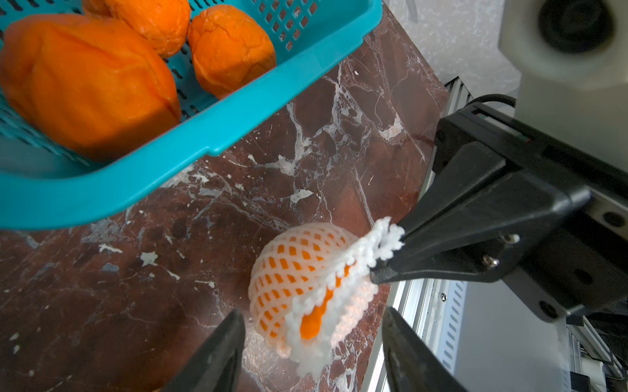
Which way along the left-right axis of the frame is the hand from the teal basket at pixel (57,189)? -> right
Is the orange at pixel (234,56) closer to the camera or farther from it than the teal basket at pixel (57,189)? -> farther
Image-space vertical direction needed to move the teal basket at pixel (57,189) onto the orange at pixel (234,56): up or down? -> up
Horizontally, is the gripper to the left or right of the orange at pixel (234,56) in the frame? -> right
